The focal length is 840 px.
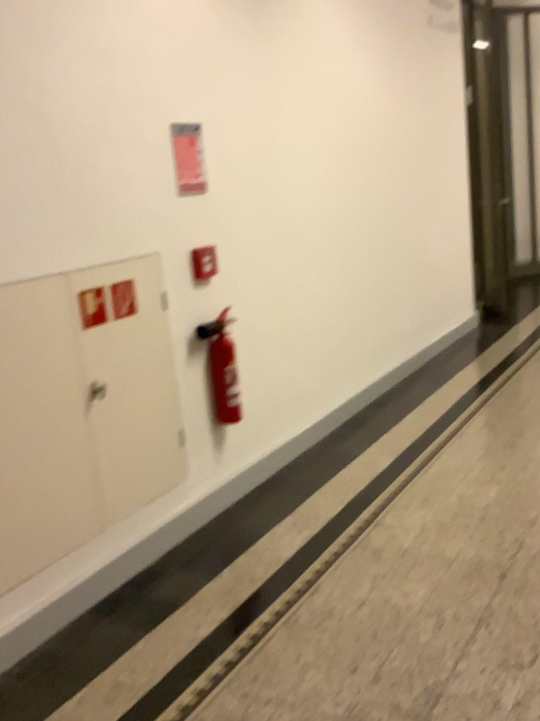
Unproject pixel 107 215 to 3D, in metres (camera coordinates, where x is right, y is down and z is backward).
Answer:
(-0.62, -0.56, -3.21)

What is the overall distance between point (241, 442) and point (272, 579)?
108 centimetres

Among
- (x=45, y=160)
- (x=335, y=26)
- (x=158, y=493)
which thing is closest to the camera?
(x=45, y=160)

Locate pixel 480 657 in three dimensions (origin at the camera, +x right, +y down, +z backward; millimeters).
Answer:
(619, 875, -2513)

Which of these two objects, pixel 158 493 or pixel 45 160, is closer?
pixel 45 160

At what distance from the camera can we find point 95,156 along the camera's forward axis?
3137 millimetres

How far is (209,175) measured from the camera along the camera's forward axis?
12.4 feet

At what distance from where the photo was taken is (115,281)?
3.25 meters

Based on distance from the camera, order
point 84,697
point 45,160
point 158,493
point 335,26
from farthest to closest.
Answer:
point 335,26 → point 158,493 → point 45,160 → point 84,697

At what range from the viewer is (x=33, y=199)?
288 cm

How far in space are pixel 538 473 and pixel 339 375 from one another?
4.67ft

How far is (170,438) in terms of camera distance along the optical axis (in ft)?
11.8

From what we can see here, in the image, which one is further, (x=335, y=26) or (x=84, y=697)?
(x=335, y=26)

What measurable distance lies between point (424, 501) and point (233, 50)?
7.40 feet

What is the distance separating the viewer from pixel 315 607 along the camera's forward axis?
9.49ft

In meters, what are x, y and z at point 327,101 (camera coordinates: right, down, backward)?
(0.33, -1.47, -4.74)

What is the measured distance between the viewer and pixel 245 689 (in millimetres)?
2478

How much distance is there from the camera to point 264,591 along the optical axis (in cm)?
303

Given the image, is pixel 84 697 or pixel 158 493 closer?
pixel 84 697

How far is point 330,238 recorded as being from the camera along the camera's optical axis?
4.81 meters

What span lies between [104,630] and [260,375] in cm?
167

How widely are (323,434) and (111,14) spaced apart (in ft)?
8.14

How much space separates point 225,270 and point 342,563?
149 centimetres
